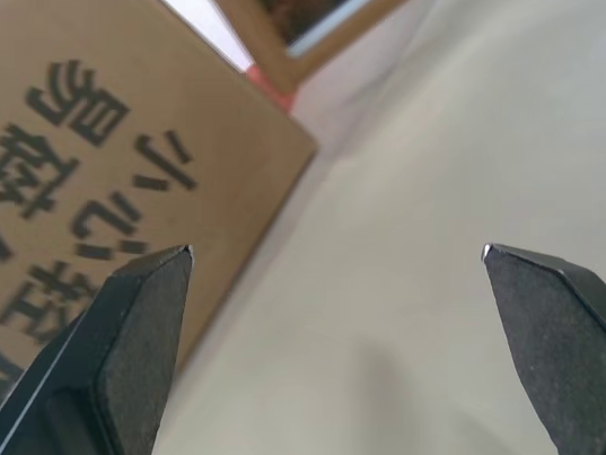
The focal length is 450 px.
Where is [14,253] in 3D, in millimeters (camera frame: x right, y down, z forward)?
(-147, 13, 225)

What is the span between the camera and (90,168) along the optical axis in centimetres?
24.4

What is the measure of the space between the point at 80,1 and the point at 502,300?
0.27 metres

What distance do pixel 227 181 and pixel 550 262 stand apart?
0.22m

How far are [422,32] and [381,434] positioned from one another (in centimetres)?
28.1

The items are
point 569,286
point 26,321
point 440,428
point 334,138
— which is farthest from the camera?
point 334,138

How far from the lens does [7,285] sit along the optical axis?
8.74 inches

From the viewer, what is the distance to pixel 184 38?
0.895ft

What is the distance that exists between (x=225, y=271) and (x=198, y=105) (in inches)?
4.04

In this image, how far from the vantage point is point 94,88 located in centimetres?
24.8

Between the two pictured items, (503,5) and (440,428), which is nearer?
(440,428)

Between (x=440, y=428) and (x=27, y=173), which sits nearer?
(x=440, y=428)

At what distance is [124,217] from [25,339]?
7.9 cm

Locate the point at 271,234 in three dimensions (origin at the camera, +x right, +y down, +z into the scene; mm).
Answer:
(-20, 4, 284)

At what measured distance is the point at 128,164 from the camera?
253mm

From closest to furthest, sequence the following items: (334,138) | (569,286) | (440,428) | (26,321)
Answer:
(569,286) → (440,428) → (26,321) → (334,138)

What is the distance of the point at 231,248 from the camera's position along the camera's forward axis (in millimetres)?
275

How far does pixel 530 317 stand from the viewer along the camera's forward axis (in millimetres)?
85

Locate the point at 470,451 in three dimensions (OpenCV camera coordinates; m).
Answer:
(0.038, 0.050, 0.098)

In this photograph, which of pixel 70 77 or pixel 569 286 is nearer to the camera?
pixel 569 286

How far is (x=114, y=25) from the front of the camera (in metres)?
0.26

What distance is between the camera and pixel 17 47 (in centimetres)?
23.4

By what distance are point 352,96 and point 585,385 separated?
0.30 meters
